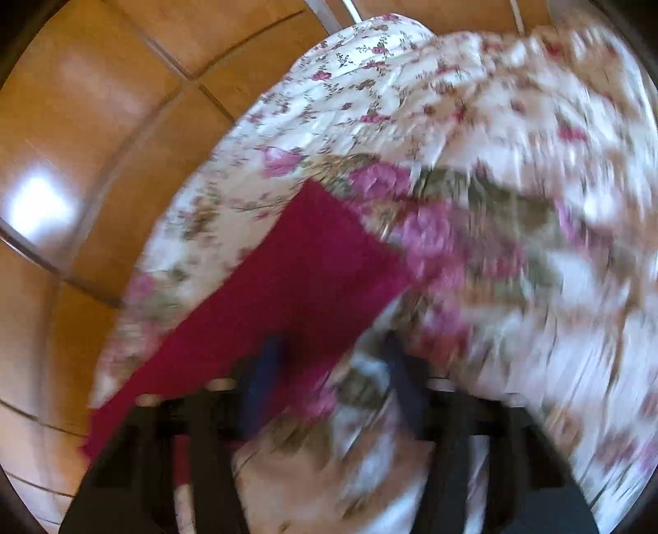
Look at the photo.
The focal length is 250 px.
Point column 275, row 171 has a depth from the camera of 23.5 centimeters.
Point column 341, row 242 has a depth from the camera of 15.0 centimeters.
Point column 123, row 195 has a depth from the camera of 28.4 centimeters.
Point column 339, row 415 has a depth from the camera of 11.1 centimeters.
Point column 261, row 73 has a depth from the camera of 36.4 centimeters.
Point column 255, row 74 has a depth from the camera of 35.7 centimeters.
